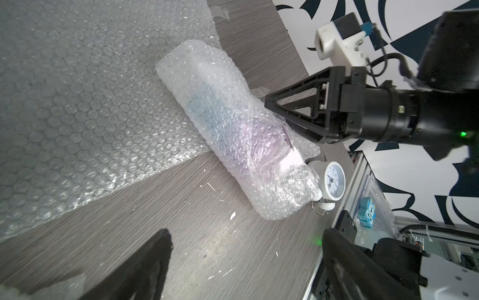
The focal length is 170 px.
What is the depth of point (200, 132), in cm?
23.0
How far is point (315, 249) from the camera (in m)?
0.354
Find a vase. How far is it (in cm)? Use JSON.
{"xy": [261, 135], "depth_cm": 19.5}
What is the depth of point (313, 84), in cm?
18.1
